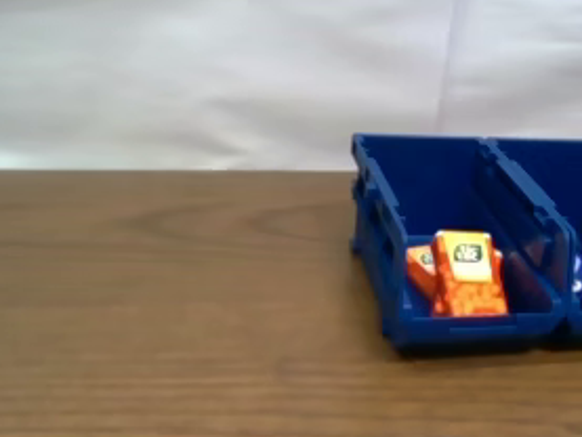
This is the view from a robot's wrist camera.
what depth is pixel (x=312, y=129) at
(A) 2.738 meters
(B) 1.298 meters
(C) 0.616 meters
(D) 0.292 meters
Answer: C
Between pixel (x=396, y=246) and pixel (x=34, y=194), what's closest to the camera?
(A) pixel (x=34, y=194)
(B) pixel (x=396, y=246)
Answer: B
I'd like the distance from the camera to pixel (x=417, y=26).
(A) 0.579 meters
(B) 0.264 meters
Answer: A
